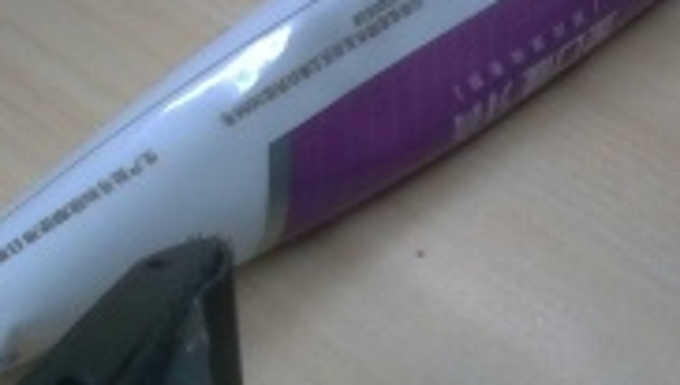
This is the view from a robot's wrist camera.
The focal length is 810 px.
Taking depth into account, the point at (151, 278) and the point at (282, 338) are 0.054 meters apart.
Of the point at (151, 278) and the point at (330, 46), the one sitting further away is the point at (330, 46).
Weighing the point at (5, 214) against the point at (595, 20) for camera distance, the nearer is the point at (5, 214).
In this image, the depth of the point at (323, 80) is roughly 0.128 meters.
